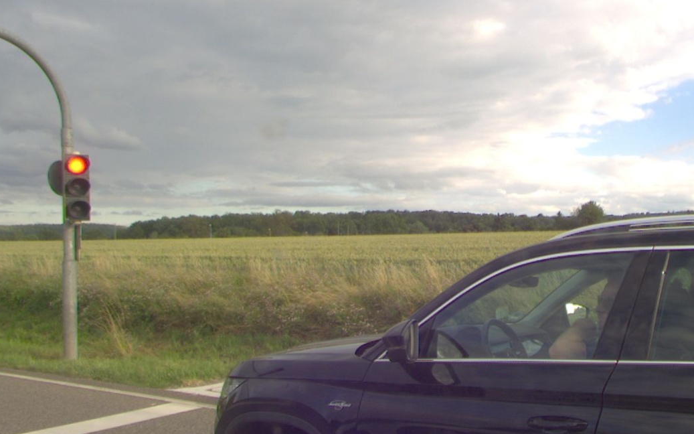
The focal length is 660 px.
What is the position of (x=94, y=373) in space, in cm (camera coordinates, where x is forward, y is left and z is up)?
(980, 354, -217)

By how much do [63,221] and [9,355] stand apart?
232cm

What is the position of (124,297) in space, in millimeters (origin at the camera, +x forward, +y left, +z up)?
(16360, 5204, -1867)

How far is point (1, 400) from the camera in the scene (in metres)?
8.06

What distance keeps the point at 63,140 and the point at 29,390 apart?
5008mm

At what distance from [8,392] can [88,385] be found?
2.87ft

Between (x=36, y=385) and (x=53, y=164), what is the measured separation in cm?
449

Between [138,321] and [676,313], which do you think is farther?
[138,321]

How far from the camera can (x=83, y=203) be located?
12120 millimetres

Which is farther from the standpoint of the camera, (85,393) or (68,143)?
(68,143)

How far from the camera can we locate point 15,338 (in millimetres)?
15658

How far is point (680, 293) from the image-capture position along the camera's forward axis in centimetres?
220

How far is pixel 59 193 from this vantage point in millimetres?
12357

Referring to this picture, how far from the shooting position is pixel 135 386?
882cm

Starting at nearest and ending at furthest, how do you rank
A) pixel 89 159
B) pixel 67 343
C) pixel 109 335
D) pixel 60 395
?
1. pixel 60 395
2. pixel 89 159
3. pixel 67 343
4. pixel 109 335

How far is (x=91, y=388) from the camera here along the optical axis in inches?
340

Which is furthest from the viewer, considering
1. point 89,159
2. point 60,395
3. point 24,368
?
point 89,159

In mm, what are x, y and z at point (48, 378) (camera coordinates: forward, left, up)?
(9616, 4091, -2188)

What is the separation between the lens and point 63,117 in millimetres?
12314

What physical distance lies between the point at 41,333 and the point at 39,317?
14.0 feet

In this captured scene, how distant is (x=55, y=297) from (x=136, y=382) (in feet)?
35.5

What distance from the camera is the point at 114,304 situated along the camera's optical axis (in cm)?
1681

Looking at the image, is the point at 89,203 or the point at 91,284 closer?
the point at 89,203
